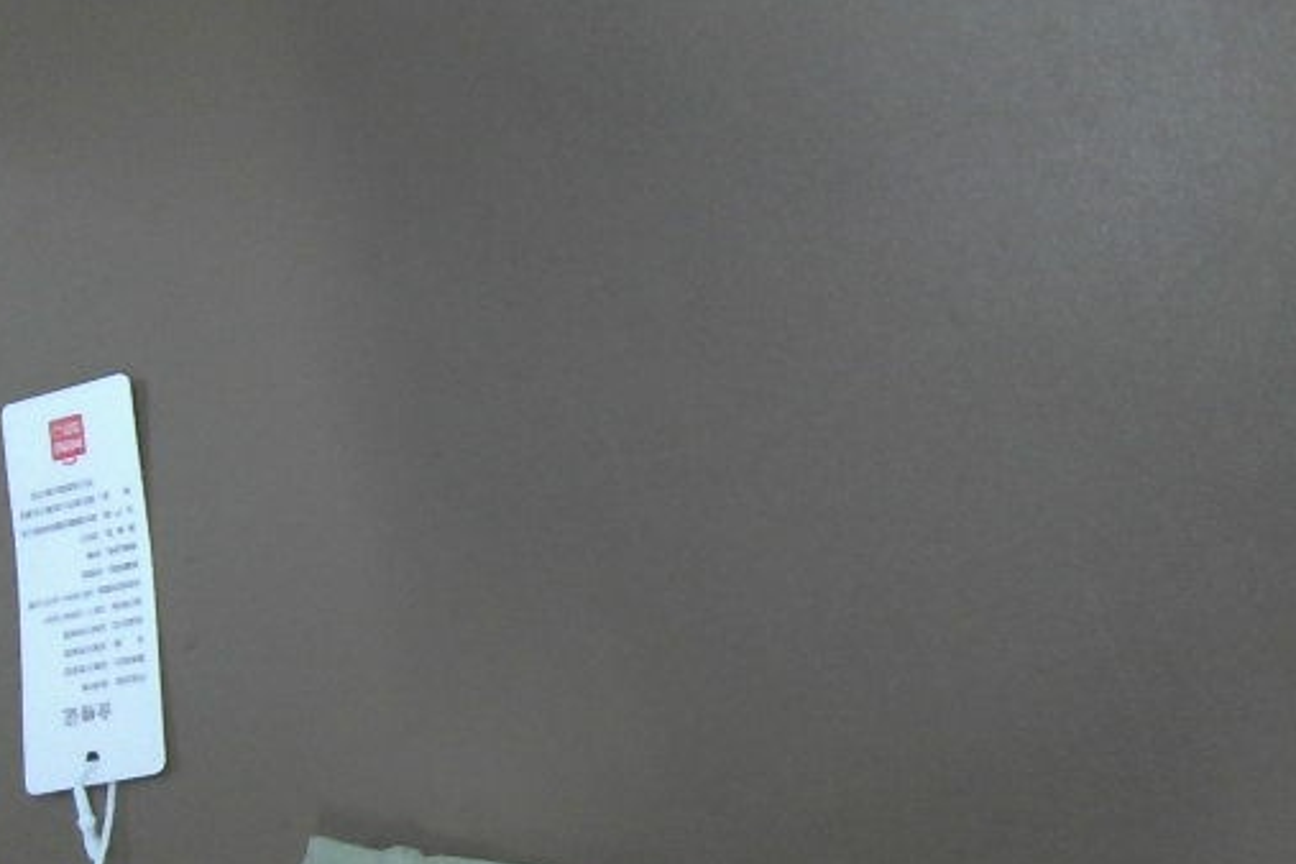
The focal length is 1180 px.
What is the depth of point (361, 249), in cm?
28.5
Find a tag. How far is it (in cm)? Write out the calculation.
Pixel: (90, 671)
Endpoints: (71, 390), (96, 783)
Span in pixels = √((96 - 71)² + (783 - 390)²) = 394 px
True span ≈ 9.9 cm
Depth = focal length · true span / span in pixels = 1180 · 9.9 / 394 = 29.6 cm
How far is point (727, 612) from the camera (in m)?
0.256
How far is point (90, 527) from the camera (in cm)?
29.5
